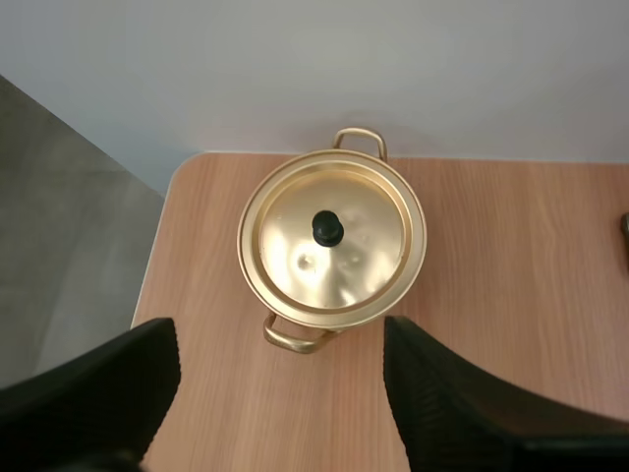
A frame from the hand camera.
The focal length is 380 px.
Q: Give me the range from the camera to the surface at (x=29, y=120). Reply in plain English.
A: 161.9 centimetres from the camera.
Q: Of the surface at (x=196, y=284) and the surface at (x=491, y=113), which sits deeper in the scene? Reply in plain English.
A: It's the surface at (x=196, y=284).
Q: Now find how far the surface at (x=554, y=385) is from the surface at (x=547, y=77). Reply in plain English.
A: Roughly 26.9 centimetres.
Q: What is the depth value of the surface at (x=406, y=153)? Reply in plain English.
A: 44.1 centimetres from the camera.
